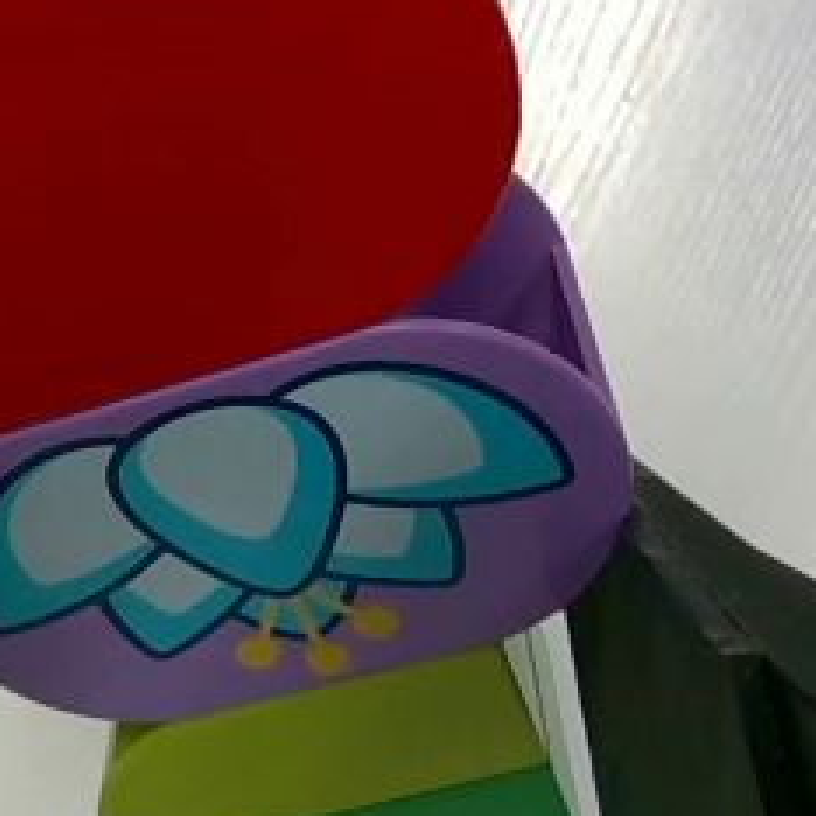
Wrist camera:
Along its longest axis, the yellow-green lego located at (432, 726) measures four centimetres.
